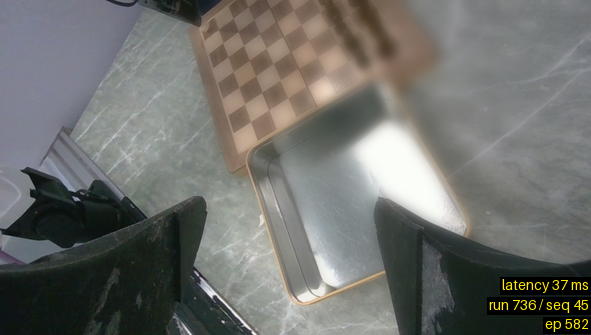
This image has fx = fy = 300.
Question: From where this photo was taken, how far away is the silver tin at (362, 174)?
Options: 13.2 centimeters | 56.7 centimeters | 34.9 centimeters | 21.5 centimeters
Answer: 34.9 centimeters

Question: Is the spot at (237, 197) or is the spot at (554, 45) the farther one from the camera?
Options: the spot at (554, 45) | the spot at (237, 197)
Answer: the spot at (237, 197)

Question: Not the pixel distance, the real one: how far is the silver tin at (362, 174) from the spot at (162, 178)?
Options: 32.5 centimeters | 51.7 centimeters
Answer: 32.5 centimeters

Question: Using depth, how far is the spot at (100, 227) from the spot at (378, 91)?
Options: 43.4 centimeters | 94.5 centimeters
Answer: 43.4 centimeters

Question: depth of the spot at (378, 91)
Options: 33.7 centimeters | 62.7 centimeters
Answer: 33.7 centimeters

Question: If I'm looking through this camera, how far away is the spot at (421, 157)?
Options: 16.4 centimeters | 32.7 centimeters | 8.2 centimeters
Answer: 32.7 centimeters

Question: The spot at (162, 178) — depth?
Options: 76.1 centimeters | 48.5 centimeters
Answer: 48.5 centimeters

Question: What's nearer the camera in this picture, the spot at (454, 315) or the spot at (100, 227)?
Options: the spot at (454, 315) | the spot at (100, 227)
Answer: the spot at (454, 315)

